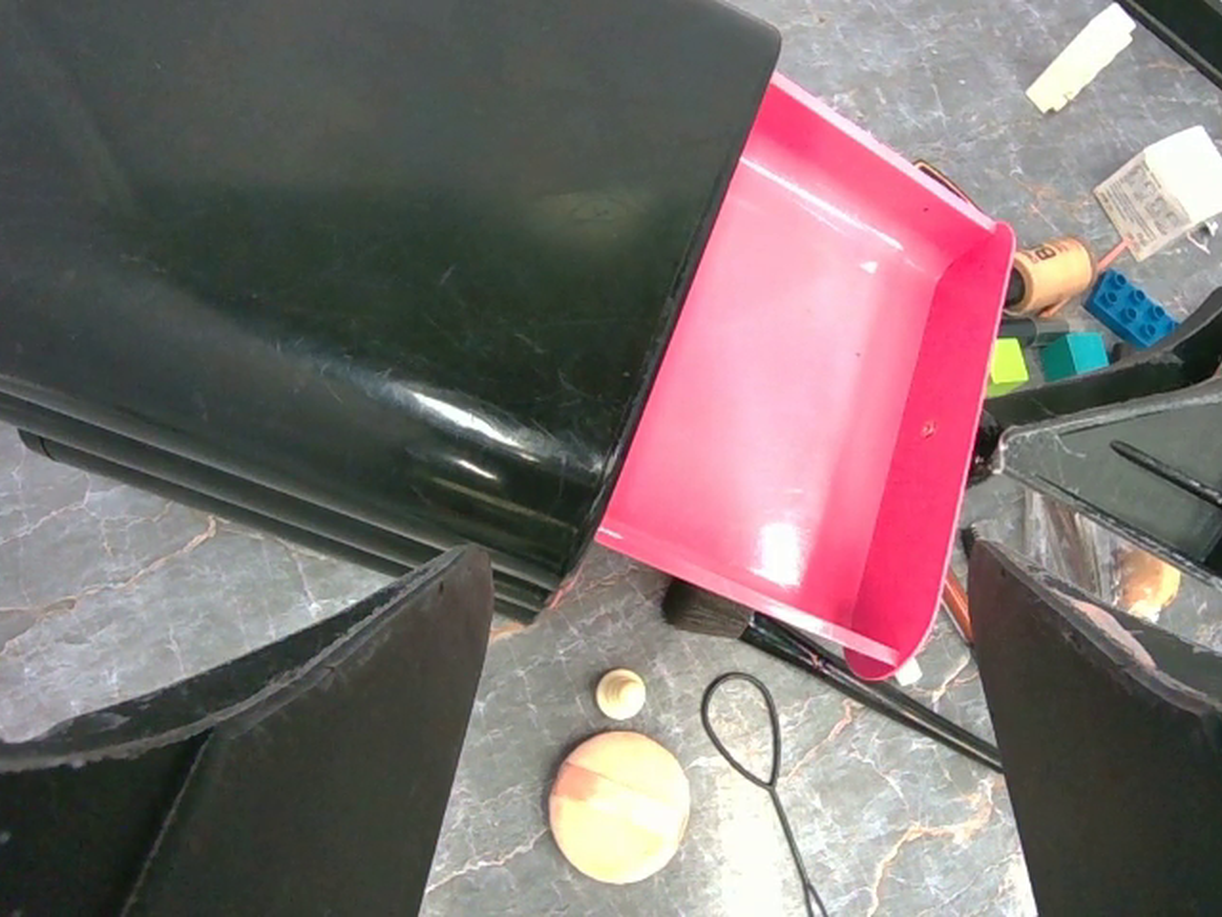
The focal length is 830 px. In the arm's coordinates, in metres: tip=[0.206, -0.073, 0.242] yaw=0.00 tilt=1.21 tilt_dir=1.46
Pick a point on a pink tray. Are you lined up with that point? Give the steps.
Pink tray: at (787, 491)
Going straight down, the gripper lands at: (576, 660)
Error right in the picture ≈ 0.055 m
Error up in the picture ≈ 0.049 m
Picture right, in the arm's axes = (cos(yaw), sin(yaw)) = (cos(0.00), sin(0.00)) = (1.000, 0.000)
Picture up, in the arm's axes = (-sin(yaw), cos(yaw)) = (0.000, 1.000)
Move = error right × picture right + error up × picture up = 0.055 × (1.000, 0.000) + 0.049 × (0.000, 1.000) = (0.055, 0.049) m
Goal = tip + move = (0.206, -0.073) + (0.055, 0.049) = (0.261, -0.024) m
Length of the move = √(0.055² + 0.049²) = 0.074 m
Lined up (within 0.02 m)? 0.074 ≥ 0.02, so no
